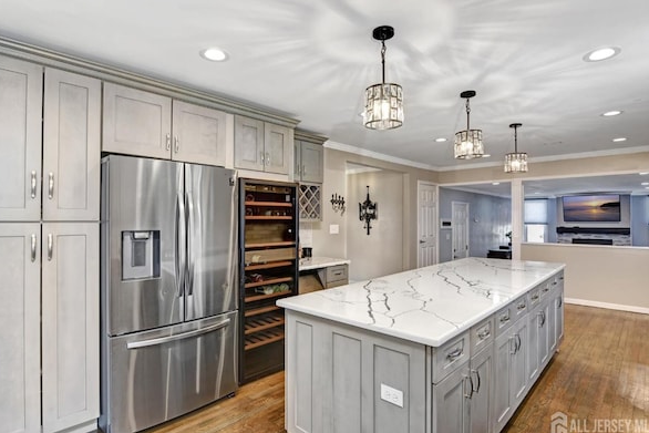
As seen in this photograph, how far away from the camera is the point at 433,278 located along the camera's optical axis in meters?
2.89

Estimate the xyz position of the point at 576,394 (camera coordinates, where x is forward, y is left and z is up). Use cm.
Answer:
(291, -206, -146)

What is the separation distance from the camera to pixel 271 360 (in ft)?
10.6

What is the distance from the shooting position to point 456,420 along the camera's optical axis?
170 centimetres

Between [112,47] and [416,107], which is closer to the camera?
[112,47]

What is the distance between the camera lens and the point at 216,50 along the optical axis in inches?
84.4

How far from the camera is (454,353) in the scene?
168cm

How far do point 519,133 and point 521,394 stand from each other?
3.10 meters

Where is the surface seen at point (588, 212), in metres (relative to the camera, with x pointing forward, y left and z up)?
(10.62, -7.96, 0.14)

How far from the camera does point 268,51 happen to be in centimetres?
218

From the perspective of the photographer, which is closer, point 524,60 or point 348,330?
point 348,330

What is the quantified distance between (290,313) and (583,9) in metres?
2.27

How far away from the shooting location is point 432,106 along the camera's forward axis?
331 cm

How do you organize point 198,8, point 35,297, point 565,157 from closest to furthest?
1. point 198,8
2. point 35,297
3. point 565,157

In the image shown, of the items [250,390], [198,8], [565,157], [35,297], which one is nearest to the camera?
[198,8]

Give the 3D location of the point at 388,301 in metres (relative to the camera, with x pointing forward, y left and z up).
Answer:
(2.10, -0.38, -0.51)

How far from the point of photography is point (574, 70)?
2505 millimetres

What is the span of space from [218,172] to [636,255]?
6345mm

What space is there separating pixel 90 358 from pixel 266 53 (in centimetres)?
230

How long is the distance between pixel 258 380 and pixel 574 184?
7.81 m

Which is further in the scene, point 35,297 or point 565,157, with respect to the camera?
point 565,157

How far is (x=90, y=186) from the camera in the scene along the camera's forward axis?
7.24 ft

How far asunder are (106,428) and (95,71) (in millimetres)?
2350
